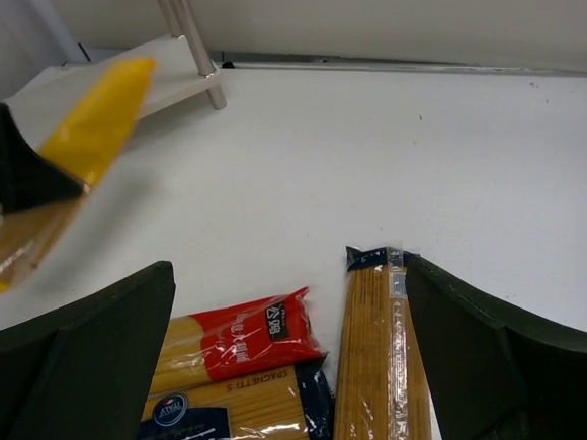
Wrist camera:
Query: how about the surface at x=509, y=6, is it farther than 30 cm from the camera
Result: Yes.
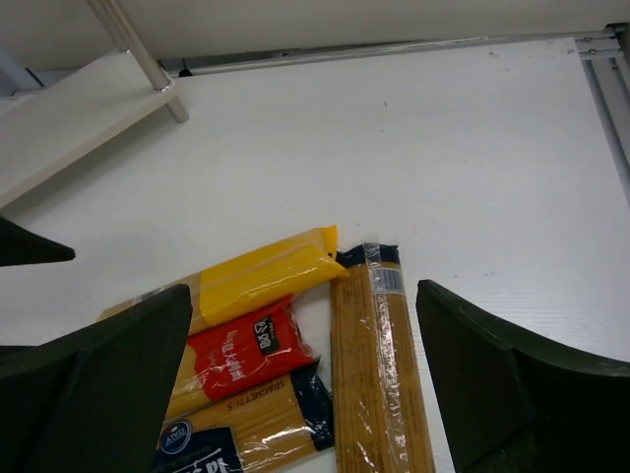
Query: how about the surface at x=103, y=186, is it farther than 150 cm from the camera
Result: No.
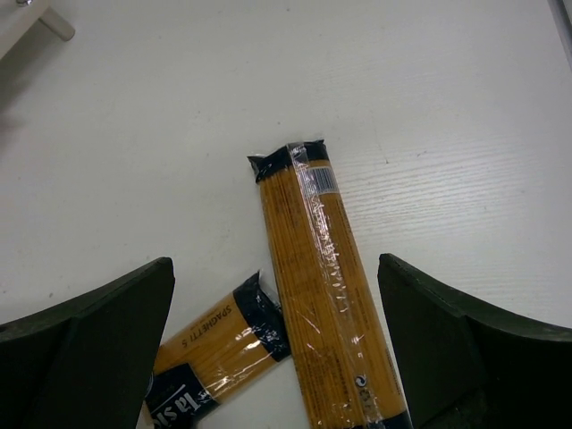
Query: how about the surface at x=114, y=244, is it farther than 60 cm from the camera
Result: No.
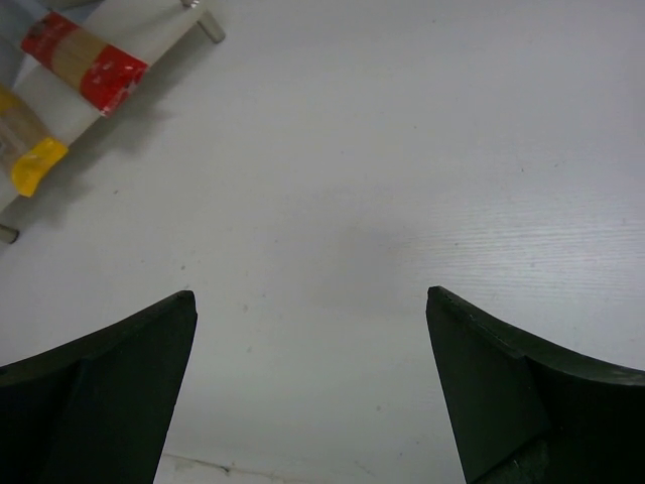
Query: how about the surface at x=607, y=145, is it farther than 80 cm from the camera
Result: No.
